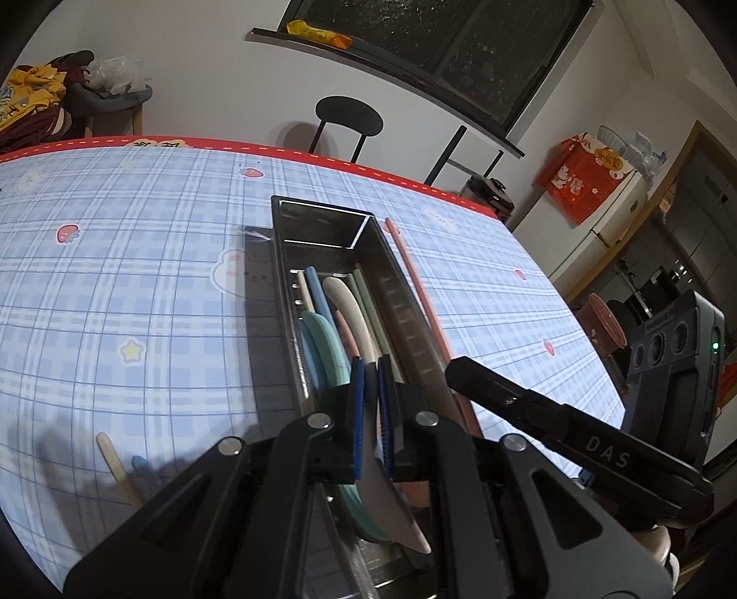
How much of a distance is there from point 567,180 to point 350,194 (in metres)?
1.717

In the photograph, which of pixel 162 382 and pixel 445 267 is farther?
pixel 445 267

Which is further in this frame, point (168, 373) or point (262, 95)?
point (262, 95)

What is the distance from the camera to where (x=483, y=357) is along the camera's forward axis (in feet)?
0.845

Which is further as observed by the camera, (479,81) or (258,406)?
(479,81)

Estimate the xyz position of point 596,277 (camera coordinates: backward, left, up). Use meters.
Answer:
(-1.593, -1.681, 0.138)

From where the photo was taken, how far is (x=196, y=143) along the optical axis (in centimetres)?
29.8

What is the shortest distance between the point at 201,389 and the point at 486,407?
153 millimetres

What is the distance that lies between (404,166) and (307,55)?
0.724m

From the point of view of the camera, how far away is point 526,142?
1349 mm

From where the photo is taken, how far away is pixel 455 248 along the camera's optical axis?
38.7 centimetres

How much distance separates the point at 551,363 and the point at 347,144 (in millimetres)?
1109

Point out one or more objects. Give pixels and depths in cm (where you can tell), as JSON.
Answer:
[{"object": "black chair", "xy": [348, 120], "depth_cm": 84.7}, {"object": "blue handle", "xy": [318, 290], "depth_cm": 20.1}, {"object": "steel tray", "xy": [392, 295], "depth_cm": 21.8}, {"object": "orange packet", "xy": [318, 32]}, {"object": "cream stick", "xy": [113, 455]}, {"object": "beige handle", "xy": [346, 303]}]

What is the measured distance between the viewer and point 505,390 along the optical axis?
121mm

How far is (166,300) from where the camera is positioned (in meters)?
0.155

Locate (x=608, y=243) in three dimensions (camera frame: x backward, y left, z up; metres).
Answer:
(-1.369, -1.612, 0.354)

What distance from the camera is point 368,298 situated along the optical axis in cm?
22.8

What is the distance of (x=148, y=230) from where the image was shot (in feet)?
0.590
